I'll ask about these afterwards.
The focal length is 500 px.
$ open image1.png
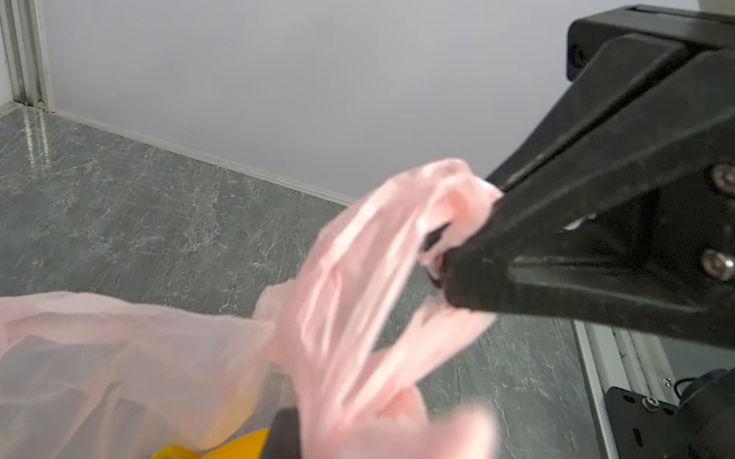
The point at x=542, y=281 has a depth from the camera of 10.6 centimetres.
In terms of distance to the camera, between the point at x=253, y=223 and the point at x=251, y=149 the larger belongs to the point at x=251, y=149.
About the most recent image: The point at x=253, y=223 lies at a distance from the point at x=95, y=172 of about 19.3 centimetres.
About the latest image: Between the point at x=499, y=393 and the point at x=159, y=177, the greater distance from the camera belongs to the point at x=159, y=177.
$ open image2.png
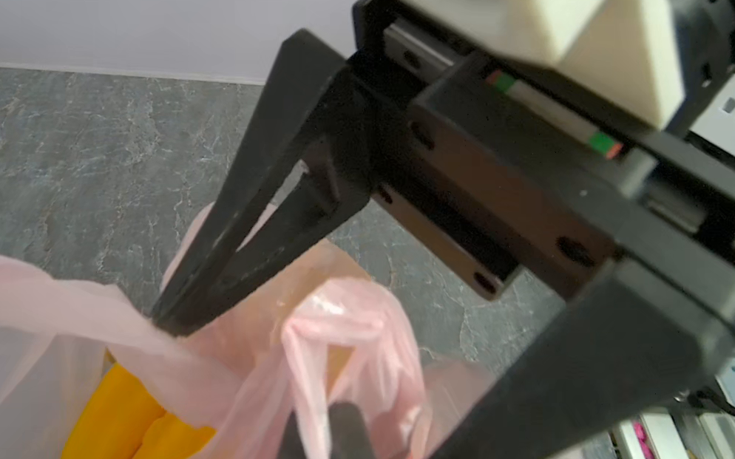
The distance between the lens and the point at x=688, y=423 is 40.1 centimetres.
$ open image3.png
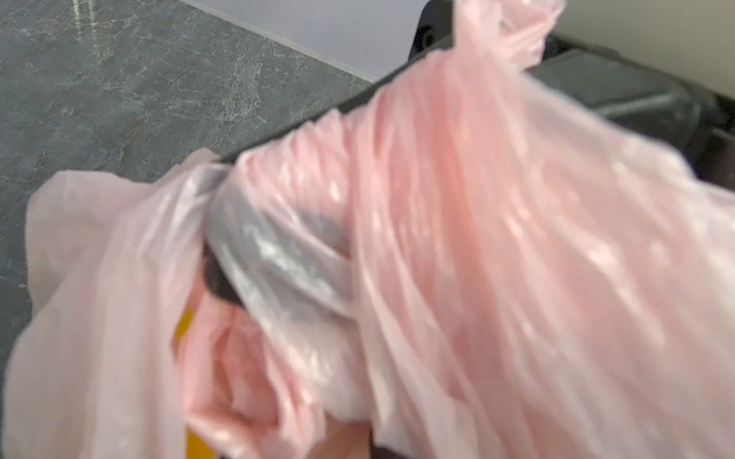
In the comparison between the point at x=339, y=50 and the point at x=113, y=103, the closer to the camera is the point at x=113, y=103.
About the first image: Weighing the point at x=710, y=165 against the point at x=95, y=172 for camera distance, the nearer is the point at x=710, y=165.
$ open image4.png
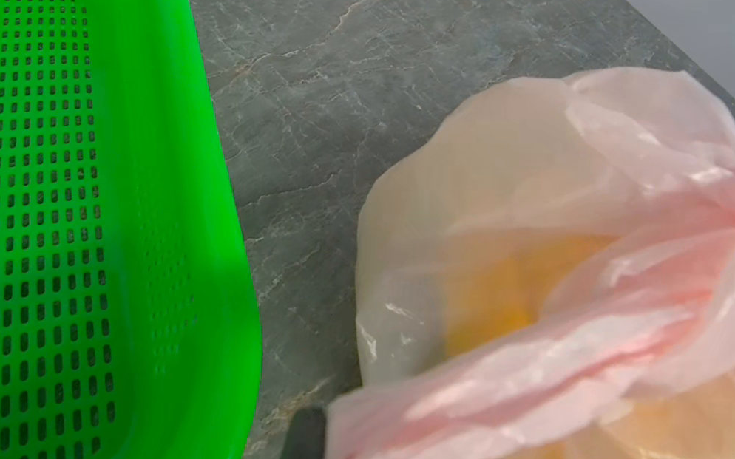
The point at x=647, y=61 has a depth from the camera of 51.5 centimetres.
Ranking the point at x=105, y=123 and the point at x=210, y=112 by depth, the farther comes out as the point at x=105, y=123.
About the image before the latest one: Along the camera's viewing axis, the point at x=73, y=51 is 44.3 centimetres out.
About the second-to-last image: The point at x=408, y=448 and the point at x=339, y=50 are 55.1 centimetres apart.
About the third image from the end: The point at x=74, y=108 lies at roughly 51.6 centimetres from the camera.
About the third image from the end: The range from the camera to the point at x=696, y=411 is 40.4 centimetres.
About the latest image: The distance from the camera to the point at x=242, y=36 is 35.0 centimetres.
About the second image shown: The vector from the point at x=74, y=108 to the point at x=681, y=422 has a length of 61.4 centimetres.
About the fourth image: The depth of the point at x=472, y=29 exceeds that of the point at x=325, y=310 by 17.2 centimetres.
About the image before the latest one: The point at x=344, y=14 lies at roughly 53.8 centimetres from the camera.
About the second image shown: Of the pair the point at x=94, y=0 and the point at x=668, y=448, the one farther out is the point at x=94, y=0.
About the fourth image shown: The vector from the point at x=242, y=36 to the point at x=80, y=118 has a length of 13.2 centimetres.
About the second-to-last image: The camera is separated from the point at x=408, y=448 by 6.5 centimetres.
